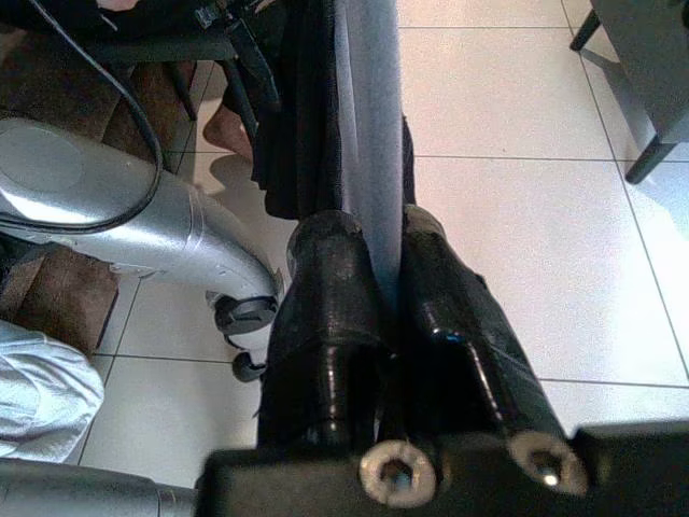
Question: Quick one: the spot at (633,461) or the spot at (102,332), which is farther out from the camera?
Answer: The spot at (102,332) is the more distant one.

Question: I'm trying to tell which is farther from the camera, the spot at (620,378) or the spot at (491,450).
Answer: Farther: the spot at (620,378)

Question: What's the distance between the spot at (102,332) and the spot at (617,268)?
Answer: Somewhere around 1135mm.

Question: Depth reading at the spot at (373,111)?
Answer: Somewhere near 60mm.

